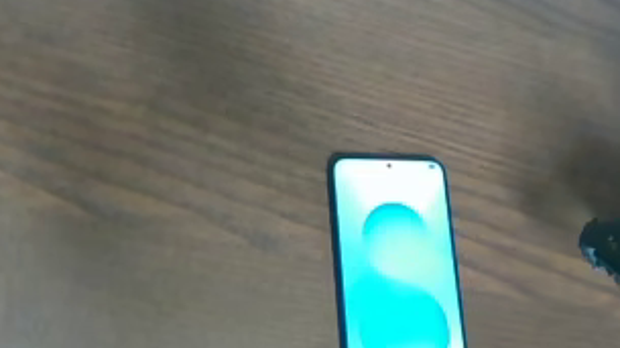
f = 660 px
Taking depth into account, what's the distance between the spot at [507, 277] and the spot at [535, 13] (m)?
About 0.199 m, straight-line.

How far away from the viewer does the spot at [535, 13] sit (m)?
0.501 m from the camera.

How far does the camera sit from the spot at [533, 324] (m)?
Depth: 0.424 m.

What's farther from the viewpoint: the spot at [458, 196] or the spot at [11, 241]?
The spot at [458, 196] is the more distant one.

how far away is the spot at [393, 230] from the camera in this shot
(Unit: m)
Looks like 0.398 m.

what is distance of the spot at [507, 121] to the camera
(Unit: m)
It's 0.463 m away.

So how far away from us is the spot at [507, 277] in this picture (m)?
Estimated at 0.427 m.

